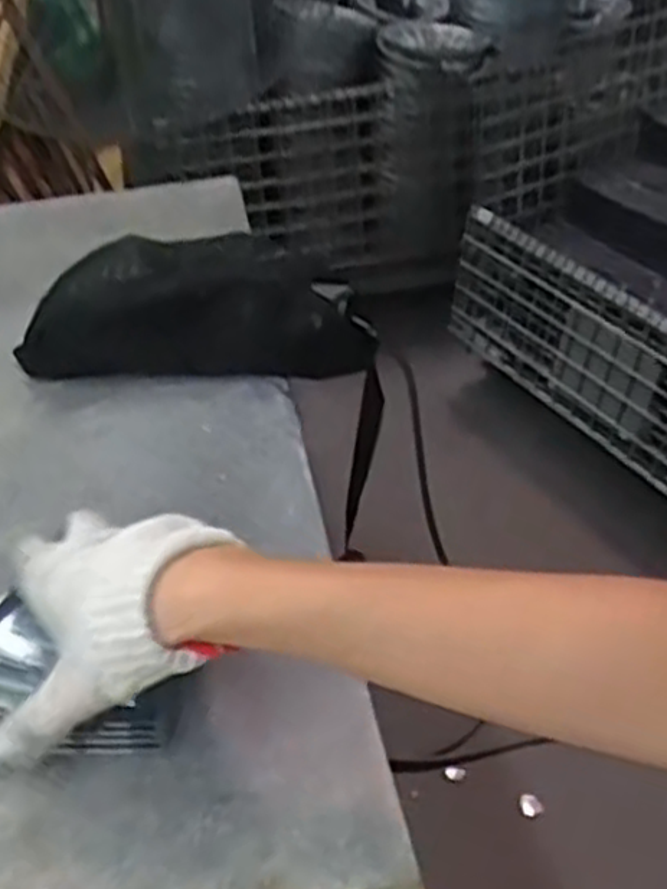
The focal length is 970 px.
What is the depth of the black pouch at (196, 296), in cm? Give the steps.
Edges: (14, 351), (376, 351)
Actual span ≈ 30.2 cm
Apparent span = 376 - 14 = 362 px
Distance from the camera = focal length * actual span / apparent span = 970 * 30.2 / 362 = 80.9 cm
